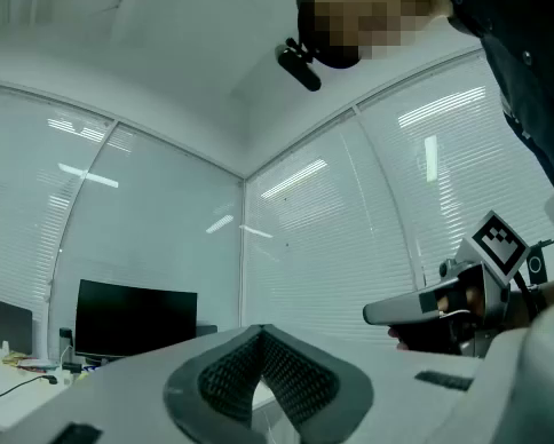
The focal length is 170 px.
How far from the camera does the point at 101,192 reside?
0.748 metres

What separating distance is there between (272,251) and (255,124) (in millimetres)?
1550

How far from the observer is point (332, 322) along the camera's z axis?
772mm

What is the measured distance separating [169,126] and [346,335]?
6.264 ft

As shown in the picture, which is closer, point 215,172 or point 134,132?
point 134,132

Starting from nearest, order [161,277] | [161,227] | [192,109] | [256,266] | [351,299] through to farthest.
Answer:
[351,299] → [161,277] → [161,227] → [256,266] → [192,109]

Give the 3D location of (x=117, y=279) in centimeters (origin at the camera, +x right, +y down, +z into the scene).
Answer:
(-89.1, 30.7, 69.5)

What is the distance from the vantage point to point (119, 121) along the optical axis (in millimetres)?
899

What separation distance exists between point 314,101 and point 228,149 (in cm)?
91.7

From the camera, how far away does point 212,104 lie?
1.676 meters

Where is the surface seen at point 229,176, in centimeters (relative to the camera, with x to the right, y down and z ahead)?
(-43.7, -43.1, 156.6)

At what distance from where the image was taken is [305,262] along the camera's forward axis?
3.260ft

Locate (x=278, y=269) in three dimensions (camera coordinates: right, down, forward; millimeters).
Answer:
(14, 312, 1106)

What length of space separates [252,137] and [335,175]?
4.032 ft

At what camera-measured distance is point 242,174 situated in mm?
1654

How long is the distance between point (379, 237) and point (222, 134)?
1.675m

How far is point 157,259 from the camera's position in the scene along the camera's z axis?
90.6cm

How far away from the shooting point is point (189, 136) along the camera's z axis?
134.6cm

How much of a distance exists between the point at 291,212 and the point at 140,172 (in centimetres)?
109.1

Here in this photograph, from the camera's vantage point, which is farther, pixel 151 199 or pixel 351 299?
pixel 151 199

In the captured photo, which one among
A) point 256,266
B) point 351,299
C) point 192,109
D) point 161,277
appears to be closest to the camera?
point 351,299

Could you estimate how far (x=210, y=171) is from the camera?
1419 mm

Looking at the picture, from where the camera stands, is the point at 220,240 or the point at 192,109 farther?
the point at 192,109
